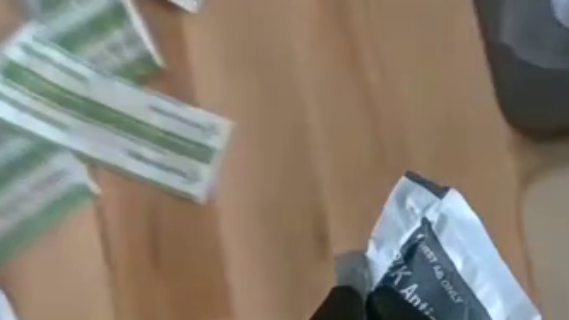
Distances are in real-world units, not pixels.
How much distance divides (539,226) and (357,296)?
0.558ft

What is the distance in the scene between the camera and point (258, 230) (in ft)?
0.716

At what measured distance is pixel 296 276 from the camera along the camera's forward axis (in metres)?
0.218

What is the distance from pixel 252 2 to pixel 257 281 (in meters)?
0.113

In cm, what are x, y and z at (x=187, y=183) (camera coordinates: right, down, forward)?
(-3.7, 0.9, 21.4)

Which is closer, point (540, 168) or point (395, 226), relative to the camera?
point (395, 226)

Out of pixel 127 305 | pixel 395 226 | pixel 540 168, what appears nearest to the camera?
pixel 395 226

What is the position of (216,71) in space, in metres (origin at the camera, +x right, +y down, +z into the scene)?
(-0.027, -0.035, 0.226)

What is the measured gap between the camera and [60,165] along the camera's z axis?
204mm

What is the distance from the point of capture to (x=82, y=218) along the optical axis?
8.02 inches

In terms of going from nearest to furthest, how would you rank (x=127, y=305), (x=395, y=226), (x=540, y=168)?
(x=395, y=226)
(x=127, y=305)
(x=540, y=168)

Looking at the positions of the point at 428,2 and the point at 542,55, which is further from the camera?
the point at 428,2

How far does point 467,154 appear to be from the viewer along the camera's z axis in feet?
0.810

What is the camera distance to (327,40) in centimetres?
24.0

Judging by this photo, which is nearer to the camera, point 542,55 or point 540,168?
point 542,55

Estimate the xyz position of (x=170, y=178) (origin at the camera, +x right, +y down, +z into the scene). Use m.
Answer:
(-0.043, 0.008, 0.212)

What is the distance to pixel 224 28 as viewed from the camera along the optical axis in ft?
0.755

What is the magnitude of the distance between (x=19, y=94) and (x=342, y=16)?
0.131 m

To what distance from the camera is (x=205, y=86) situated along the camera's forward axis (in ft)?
0.734

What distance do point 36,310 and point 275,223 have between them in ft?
0.301

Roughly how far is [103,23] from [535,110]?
176 mm

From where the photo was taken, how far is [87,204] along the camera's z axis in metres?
0.205

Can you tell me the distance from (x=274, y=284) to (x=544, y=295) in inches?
4.76
